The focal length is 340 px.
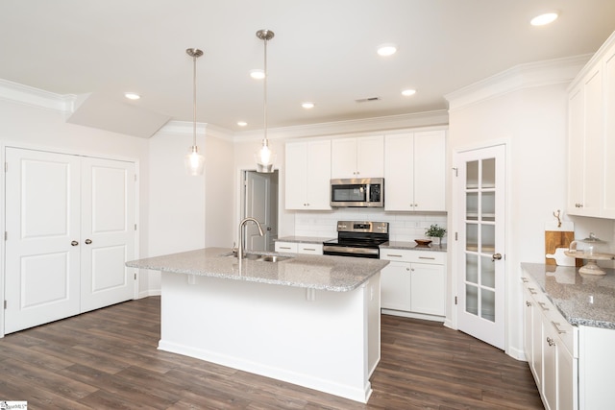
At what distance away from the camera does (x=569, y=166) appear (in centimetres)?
287

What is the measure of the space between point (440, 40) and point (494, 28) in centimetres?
36

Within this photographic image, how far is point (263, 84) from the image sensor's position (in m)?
3.54

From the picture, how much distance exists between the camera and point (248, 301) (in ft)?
9.32

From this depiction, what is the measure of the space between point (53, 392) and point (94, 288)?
217cm

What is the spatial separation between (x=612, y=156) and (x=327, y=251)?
3133 mm

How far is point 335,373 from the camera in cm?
250

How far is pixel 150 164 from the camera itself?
5.13 meters

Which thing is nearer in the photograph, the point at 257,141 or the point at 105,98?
the point at 105,98

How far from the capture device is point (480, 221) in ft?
11.2

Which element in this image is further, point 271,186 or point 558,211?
point 271,186

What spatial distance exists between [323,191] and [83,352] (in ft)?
10.9

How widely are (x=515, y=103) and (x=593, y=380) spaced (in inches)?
95.0

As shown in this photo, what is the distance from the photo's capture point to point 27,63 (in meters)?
3.05

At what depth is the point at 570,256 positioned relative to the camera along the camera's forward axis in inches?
105

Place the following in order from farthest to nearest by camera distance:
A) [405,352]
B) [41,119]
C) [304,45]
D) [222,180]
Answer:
[222,180]
[41,119]
[405,352]
[304,45]

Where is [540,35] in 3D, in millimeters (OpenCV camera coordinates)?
(1708, -1247, 2486)

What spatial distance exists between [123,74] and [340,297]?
115 inches

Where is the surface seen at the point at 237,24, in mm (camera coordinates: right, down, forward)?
(-485, -1256, 2359)

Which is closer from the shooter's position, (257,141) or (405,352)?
(405,352)

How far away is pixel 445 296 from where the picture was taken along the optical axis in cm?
397

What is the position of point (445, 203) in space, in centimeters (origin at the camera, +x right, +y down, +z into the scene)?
(169, -2, 416)

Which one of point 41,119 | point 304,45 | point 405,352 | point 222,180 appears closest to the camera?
point 304,45
